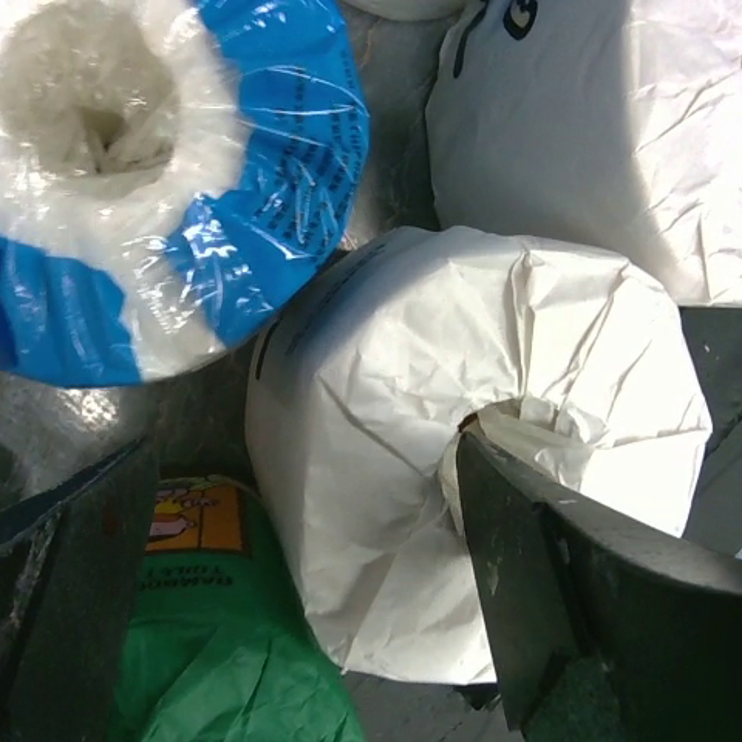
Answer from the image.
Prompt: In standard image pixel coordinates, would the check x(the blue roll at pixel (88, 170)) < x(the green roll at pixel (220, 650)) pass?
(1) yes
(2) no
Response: 1

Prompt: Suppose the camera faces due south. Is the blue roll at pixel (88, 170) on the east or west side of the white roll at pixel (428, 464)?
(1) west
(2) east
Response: 2

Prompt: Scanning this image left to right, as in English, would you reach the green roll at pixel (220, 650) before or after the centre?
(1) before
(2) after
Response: 1

